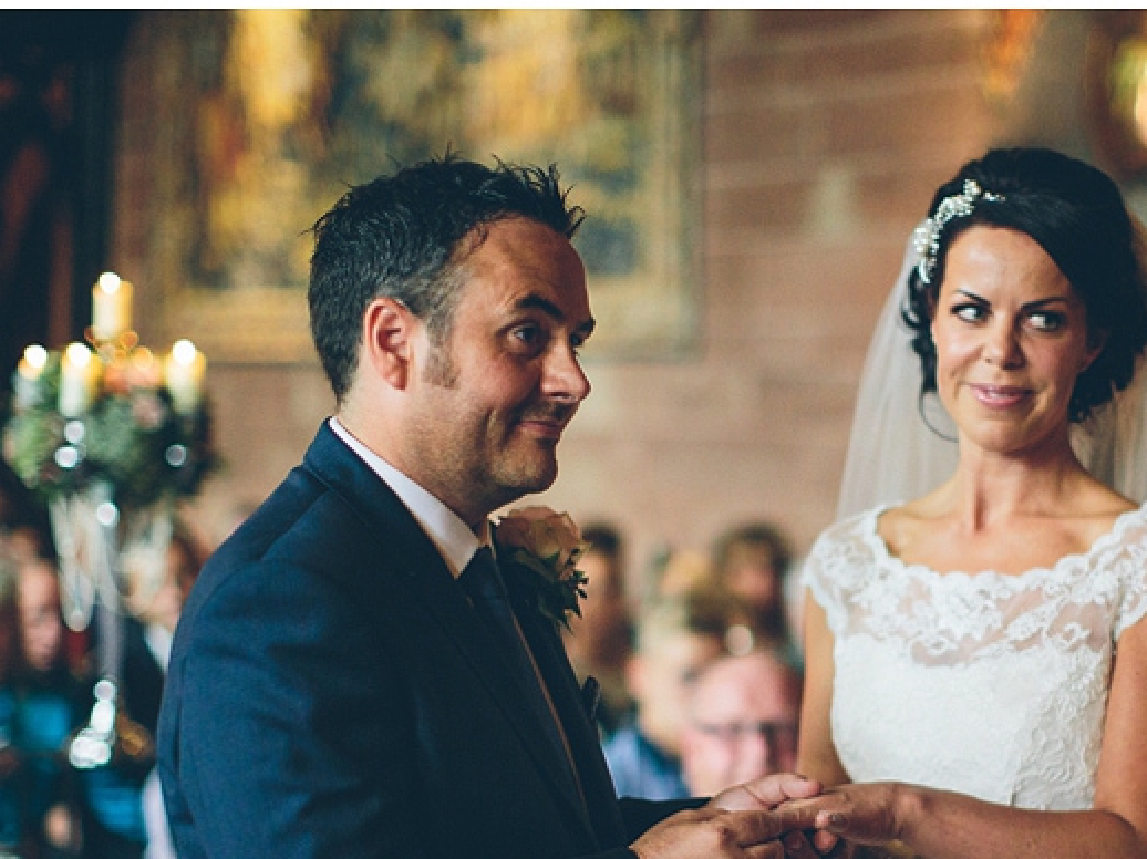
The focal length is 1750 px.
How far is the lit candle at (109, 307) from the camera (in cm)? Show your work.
Edge pixels: (110, 270), (107, 343)
Real span ≈ 16.6 cm
Apparent span = √((110 - 107)² + (343 - 270)²) = 73 px
Depth = focal length · real span / apparent span = 1750 · 16.6 / 73 = 397.9 cm
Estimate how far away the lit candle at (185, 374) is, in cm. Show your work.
Edge pixels: (187, 339), (182, 417)
Real span ≈ 18.1 cm
Apparent span = √((187 - 182)² + (417 - 339)²) = 78 px
Depth = focal length · real span / apparent span = 1750 · 18.1 / 78 = 406.1 cm
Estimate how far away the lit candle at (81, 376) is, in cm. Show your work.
Edge pixels: (83, 343), (75, 419)
Real span ≈ 17.2 cm
Apparent span = √((83 - 75)² + (419 - 343)²) = 76 px
Depth = focal length · real span / apparent span = 1750 · 17.2 / 76 = 396.1 cm
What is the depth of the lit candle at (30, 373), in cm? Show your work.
Edge pixels: (36, 344), (22, 409)
Real span ≈ 15.1 cm
Apparent span = √((36 - 22)² + (409 - 344)²) = 66 px
Depth = focal length · real span / apparent span = 1750 · 15.1 / 66 = 400.4 cm
